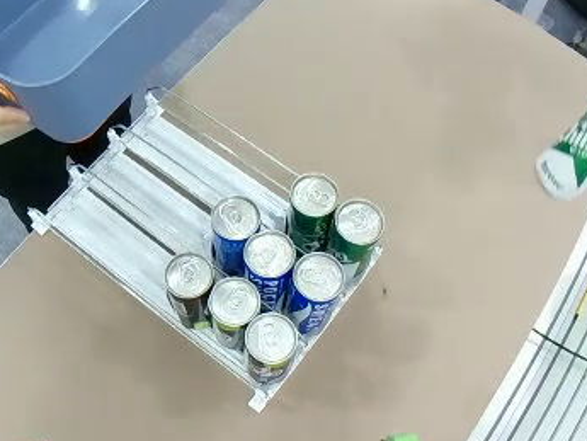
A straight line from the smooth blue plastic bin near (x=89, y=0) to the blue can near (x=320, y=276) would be 40.8 cm long.
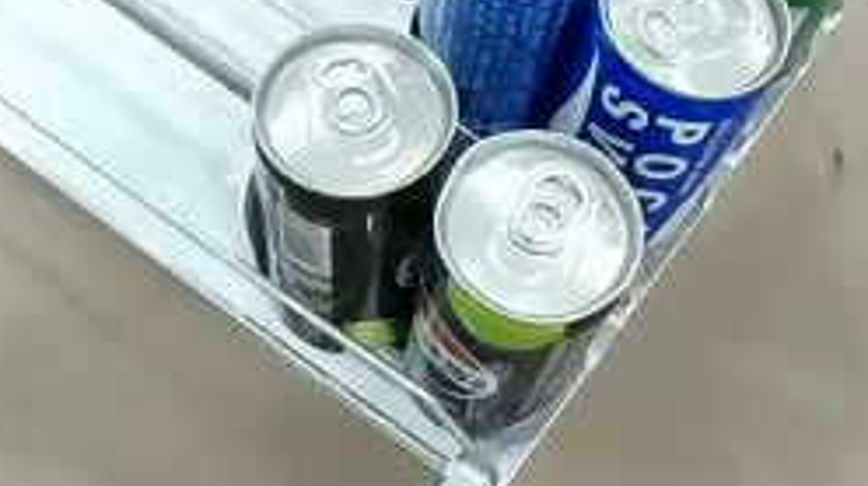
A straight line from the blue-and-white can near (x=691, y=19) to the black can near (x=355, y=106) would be 8.9 cm long.
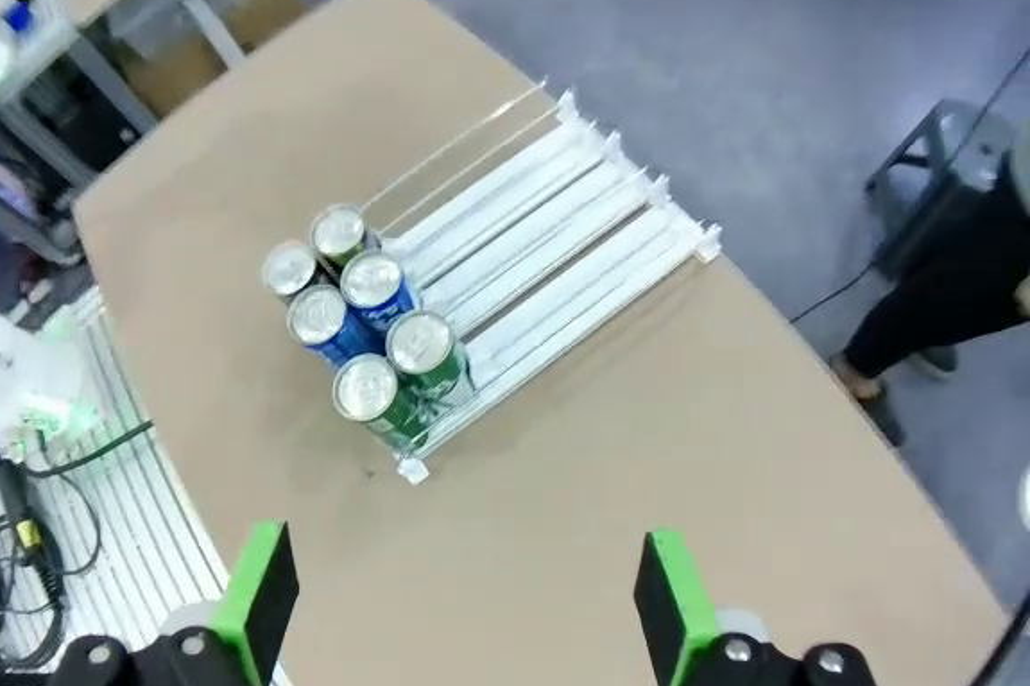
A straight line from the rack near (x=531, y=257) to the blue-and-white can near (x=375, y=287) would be 19.8 cm long.
